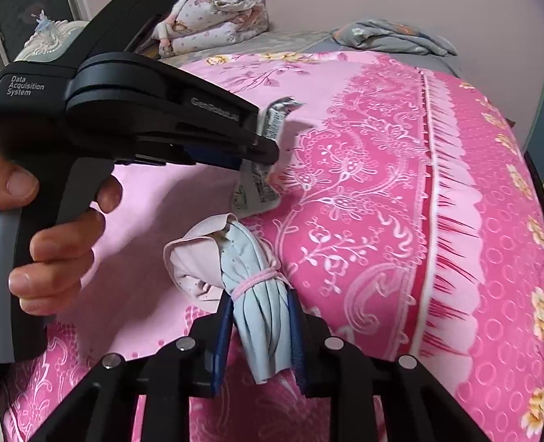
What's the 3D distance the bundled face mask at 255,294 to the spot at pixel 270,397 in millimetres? It comes to 53 mm.
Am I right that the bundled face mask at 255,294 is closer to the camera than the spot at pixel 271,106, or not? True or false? true
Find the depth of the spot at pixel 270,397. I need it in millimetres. 96 mm.
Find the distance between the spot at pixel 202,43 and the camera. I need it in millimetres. Depth: 1081 mm.
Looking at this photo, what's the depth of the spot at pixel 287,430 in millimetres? Roughly 83 mm.
